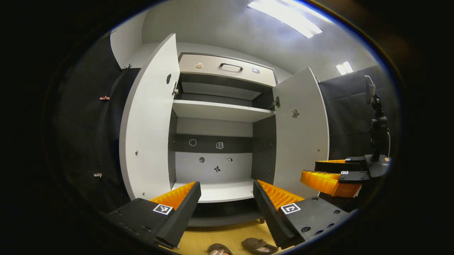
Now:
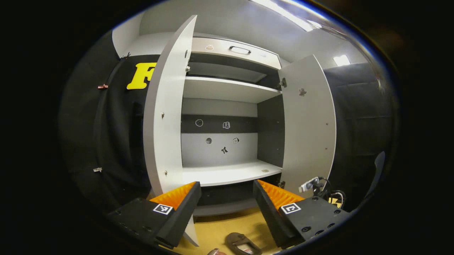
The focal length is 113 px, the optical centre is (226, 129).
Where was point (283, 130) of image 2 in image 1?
[276, 153]
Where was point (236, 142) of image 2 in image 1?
[229, 162]
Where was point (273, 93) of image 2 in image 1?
[266, 113]
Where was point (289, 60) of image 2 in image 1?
[290, 71]
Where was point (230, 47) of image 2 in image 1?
[221, 65]
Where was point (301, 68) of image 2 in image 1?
[295, 85]
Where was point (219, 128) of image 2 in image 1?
[212, 148]
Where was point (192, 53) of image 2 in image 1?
[181, 73]
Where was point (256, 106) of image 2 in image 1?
[252, 125]
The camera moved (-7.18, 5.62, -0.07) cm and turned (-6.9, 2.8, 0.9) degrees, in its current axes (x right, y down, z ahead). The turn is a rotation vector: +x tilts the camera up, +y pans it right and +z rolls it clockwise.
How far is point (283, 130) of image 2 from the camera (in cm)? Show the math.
In image 1: (276, 153)
Lens distortion: too large to triangulate
Estimated depth: about 51.0 cm
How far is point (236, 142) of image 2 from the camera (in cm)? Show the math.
In image 1: (229, 162)
Lens distortion: too large to triangulate
Estimated depth: about 70.6 cm
